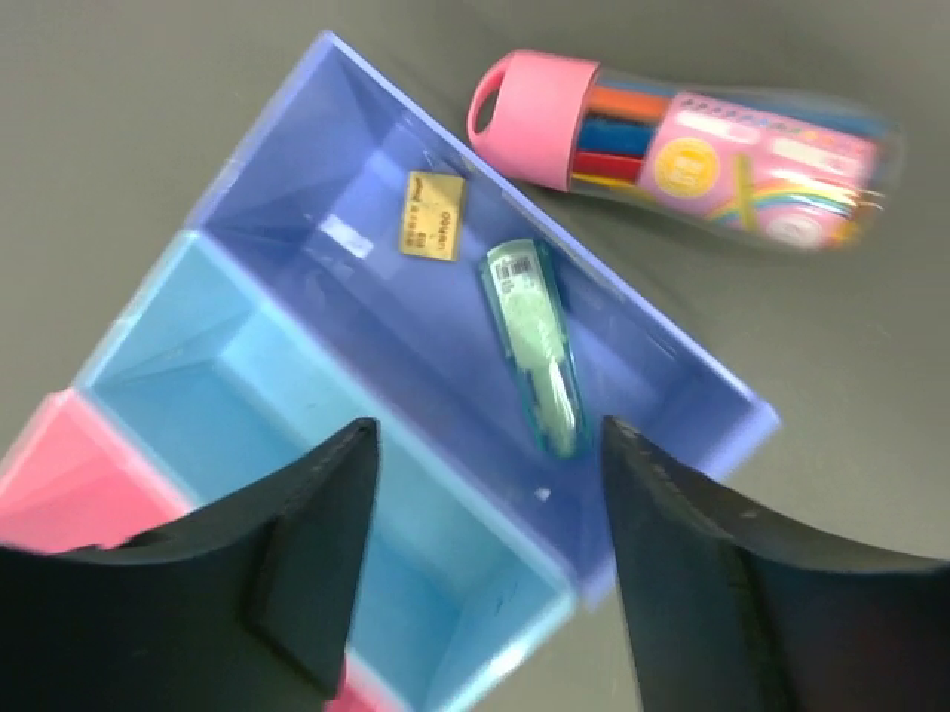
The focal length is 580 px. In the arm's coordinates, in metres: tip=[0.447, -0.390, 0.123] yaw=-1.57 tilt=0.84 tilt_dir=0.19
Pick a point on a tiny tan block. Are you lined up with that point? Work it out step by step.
Tiny tan block: pixel (432, 235)
Spot straight below the gripper: (531, 395)
Error right in the image ≈ -0.037 m
Error up in the image ≈ 0.063 m
Image right, in the arm's axes = (cos(yaw), sin(yaw)) = (cos(-1.57), sin(-1.57)) = (0.001, -1.000)
Image up, in the arm's axes = (-sin(yaw), cos(yaw)) = (1.000, 0.001)
Move = error right · image right + error up · image up = -0.037 · (0.001, -1.000) + 0.063 · (1.000, 0.001) = (0.063, 0.037) m
Target = tip + move = (0.447, -0.390) + (0.063, 0.037) = (0.510, -0.353) m
Length of the move = √(0.063² + 0.037²) = 0.073 m
Lined up (within 0.02 m)? 0.073 ≥ 0.02, so no
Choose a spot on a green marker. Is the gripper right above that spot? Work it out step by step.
Green marker: pixel (533, 349)
Spot straight below the gripper: (531, 395)
Error right in the image ≈ 0.002 m
Error up in the image ≈ 0.019 m
Image right, in the arm's axes = (cos(yaw), sin(yaw)) = (cos(-1.57), sin(-1.57)) = (0.001, -1.000)
Image up, in the arm's axes = (-sin(yaw), cos(yaw)) = (1.000, 0.001)
Move = error right · image right + error up · image up = 0.002 · (0.001, -1.000) + 0.019 · (1.000, 0.001) = (0.019, -0.002) m
Target = tip + move = (0.447, -0.390) + (0.019, -0.002) = (0.466, -0.392) m
Length of the move = √(0.019² + (-0.002)²) = 0.019 m
Lined up (within 0.02 m)? 0.019 < 0.02, so yes
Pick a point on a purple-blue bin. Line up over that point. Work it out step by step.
Purple-blue bin: pixel (336, 178)
Spot straight below the gripper: (531, 395)
Error right in the image ≈ -0.075 m
Error up in the image ≈ 0.086 m
Image right, in the arm's axes = (cos(yaw), sin(yaw)) = (cos(-1.57), sin(-1.57)) = (0.001, -1.000)
Image up, in the arm's axes = (-sin(yaw), cos(yaw)) = (1.000, 0.001)
Move = error right · image right + error up · image up = -0.075 · (0.001, -1.000) + 0.086 · (1.000, 0.001) = (0.086, 0.075) m
Target = tip + move = (0.447, -0.390) + (0.086, 0.075) = (0.533, -0.315) m
Length of the move = √(0.086² + 0.075²) = 0.114 m
Lined up already (within 0.02 m)? 0.114 ≥ 0.02, so no
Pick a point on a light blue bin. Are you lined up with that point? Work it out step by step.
Light blue bin: pixel (282, 401)
Spot straight below the gripper: (531, 395)
Error right in the image ≈ -0.112 m
Error up in the image ≈ -0.005 m
Image right, in the arm's axes = (cos(yaw), sin(yaw)) = (cos(-1.57), sin(-1.57)) = (0.001, -1.000)
Image up, in the arm's axes = (-sin(yaw), cos(yaw)) = (1.000, 0.001)
Move = error right · image right + error up · image up = -0.112 · (0.001, -1.000) + (-0.005) · (1.000, 0.001) = (-0.005, 0.112) m
Target = tip + move = (0.447, -0.390) + (-0.005, 0.112) = (0.442, -0.278) m
Length of the move = √((-0.005)² + 0.112²) = 0.112 m
Lined up (within 0.02 m)? 0.112 ≥ 0.02, so no
